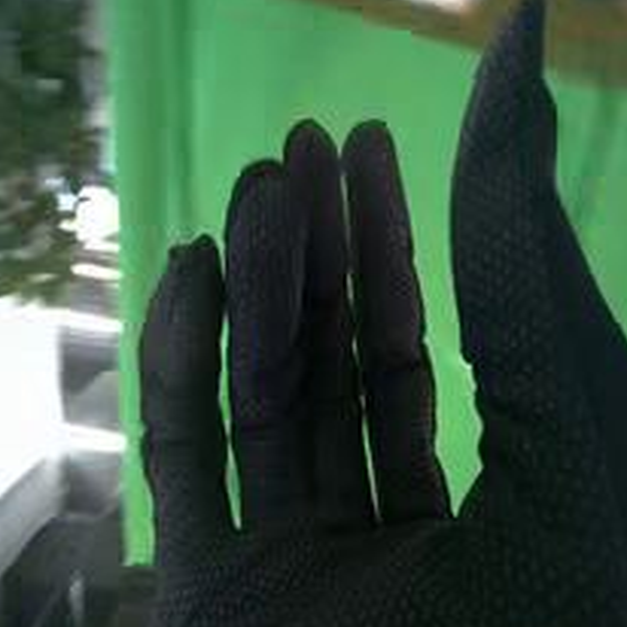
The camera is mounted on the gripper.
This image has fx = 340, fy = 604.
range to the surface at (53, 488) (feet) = 11.2
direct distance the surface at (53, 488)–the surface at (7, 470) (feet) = 1.9
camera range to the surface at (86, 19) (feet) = 8.3
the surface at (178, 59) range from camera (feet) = 3.8
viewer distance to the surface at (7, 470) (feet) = 9.4
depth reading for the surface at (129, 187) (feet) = 3.8
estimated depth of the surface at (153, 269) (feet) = 4.0
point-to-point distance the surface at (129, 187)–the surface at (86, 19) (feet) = 6.5
